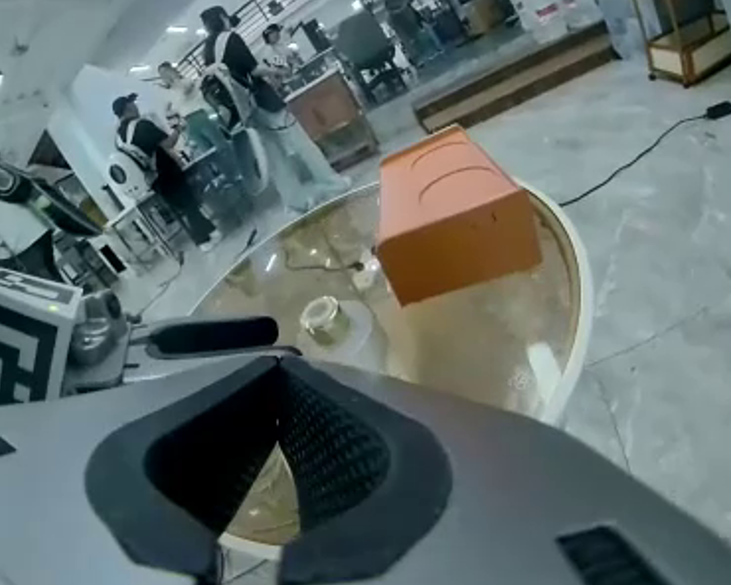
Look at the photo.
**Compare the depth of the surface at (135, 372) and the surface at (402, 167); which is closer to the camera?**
the surface at (135, 372)

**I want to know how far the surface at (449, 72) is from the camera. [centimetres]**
about 212 cm

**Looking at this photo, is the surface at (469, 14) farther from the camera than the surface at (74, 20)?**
yes

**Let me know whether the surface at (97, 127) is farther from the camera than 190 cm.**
yes

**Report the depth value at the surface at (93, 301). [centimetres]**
about 14 cm

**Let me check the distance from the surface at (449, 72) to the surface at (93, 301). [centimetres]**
about 284 cm

